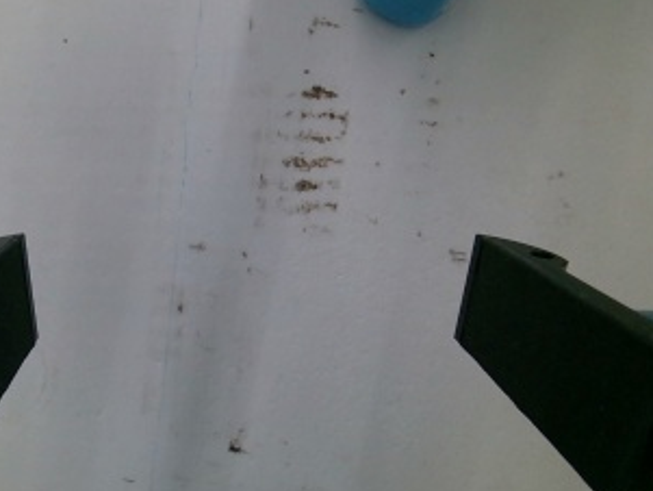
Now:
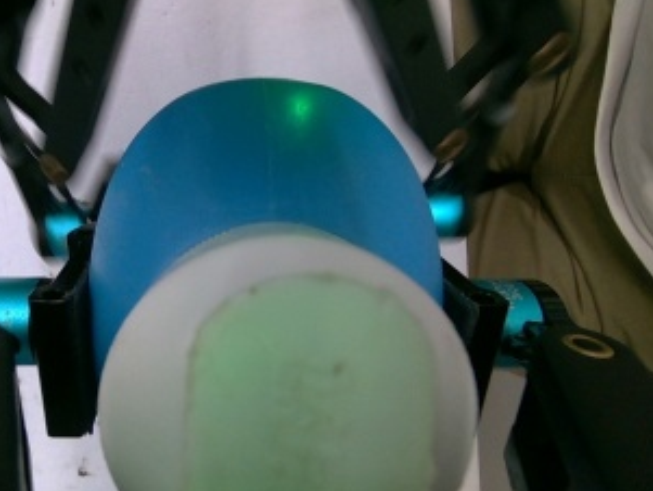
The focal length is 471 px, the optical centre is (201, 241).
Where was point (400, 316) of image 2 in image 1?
out of view
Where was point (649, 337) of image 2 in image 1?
out of view
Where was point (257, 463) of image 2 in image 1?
out of view
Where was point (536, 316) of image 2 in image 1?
on the gripper
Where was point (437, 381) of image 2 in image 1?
out of view
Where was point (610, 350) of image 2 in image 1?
on the gripper
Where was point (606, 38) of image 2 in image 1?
out of view
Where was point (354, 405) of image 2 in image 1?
out of view
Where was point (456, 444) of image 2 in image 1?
out of view
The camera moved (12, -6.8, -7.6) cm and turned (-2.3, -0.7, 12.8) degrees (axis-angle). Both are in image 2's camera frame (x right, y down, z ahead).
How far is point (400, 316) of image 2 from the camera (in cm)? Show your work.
In image 1: out of view, so can't triangulate
Depth ≈ 6.0 cm
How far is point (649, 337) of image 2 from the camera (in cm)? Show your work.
In image 1: out of view, so can't triangulate
Depth ≈ 36.8 cm
